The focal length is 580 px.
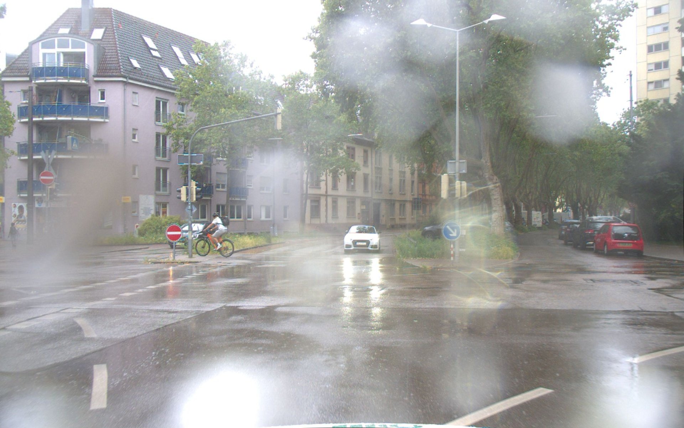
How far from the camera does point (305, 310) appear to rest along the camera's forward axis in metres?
9.44

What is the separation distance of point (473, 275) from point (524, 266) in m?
1.69

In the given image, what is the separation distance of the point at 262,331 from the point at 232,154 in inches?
1661

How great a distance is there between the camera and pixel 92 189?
4409 centimetres

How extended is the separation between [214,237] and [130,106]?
975 inches

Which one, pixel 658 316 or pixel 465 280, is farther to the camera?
pixel 465 280

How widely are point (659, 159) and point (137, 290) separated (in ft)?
94.1

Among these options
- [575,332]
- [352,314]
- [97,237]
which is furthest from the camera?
[97,237]

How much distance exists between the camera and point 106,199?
44645 millimetres

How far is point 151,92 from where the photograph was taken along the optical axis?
4706 centimetres

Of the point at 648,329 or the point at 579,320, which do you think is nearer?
the point at 648,329

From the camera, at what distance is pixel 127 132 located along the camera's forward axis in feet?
148

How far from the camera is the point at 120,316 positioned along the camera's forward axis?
20.9 m

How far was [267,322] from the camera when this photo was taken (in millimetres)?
8294

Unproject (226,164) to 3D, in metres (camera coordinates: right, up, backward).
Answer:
(-11.49, 4.17, -54.43)

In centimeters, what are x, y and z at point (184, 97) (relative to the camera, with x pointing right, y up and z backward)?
(-1301, 854, -4571)

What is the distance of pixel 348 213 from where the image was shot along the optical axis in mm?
77533

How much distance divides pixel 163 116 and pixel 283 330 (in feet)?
145

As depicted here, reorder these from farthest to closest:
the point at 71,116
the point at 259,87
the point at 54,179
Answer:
the point at 259,87
the point at 71,116
the point at 54,179

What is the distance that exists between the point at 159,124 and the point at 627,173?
35.3m

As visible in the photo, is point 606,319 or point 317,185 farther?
point 317,185

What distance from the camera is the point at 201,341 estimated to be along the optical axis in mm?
21353

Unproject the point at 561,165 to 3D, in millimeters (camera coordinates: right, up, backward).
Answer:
(27388, 5498, -73587)
